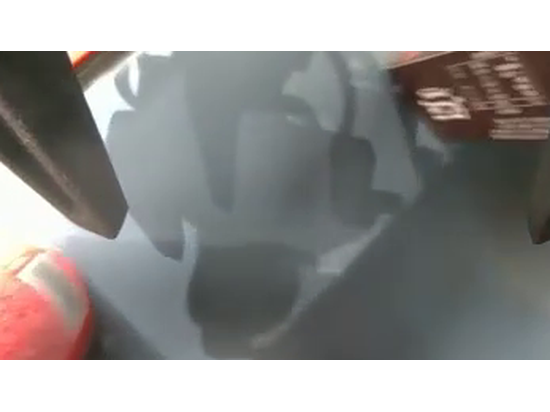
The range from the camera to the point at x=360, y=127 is 22.3 cm.
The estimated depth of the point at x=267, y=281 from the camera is 22.1 cm.
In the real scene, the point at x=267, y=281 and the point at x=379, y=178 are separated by 6.6 cm, point to point.
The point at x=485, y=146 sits 23.7 cm from the camera.
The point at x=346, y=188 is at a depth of 22.4 cm.
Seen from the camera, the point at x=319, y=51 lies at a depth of 21.6 cm.
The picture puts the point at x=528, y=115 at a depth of 15.9 cm.
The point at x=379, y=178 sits 22.7 cm from the camera.
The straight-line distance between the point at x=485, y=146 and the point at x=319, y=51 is 9.2 cm.
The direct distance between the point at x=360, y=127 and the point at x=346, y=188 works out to 2.7 cm.
